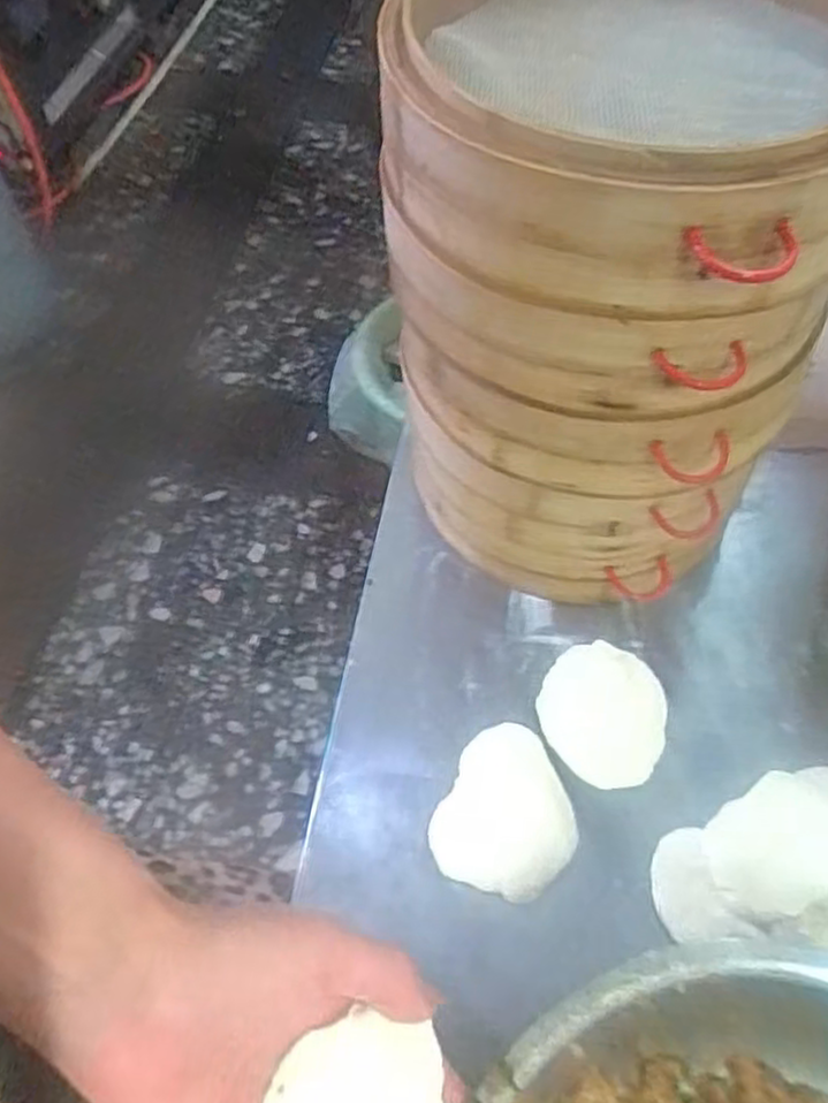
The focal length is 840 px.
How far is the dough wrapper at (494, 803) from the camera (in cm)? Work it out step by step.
Opposite edges: (509, 723), (510, 903)
Physical size ≈ 9.6 cm
Size in pixels = √((510 − 509)² + (903 − 723)²) = 180 px
Distance from the camera = focal length × physical size ÷ size in pixels = 840 × 9.6 ÷ 180 = 44.8 cm
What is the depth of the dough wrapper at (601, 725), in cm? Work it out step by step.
Opposite edges: (602, 640), (602, 790)
Physical size ≈ 8.5 cm
Size in pixels = 790 − 640 = 150 px
Distance from the camera = focal length × physical size ÷ size in pixels = 840 × 8.5 ÷ 150 = 47.6 cm
